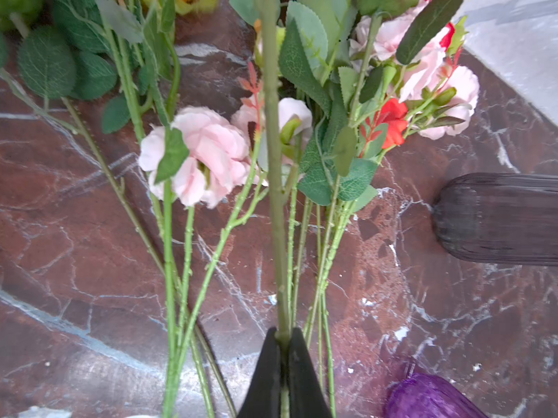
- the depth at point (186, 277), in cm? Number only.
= 19.0
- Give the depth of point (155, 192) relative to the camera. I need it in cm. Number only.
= 17.3
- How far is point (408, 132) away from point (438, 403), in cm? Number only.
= 27.7
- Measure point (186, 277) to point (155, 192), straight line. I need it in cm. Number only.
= 6.7
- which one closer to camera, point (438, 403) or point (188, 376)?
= point (188, 376)
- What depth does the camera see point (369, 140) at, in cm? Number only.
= 20.2
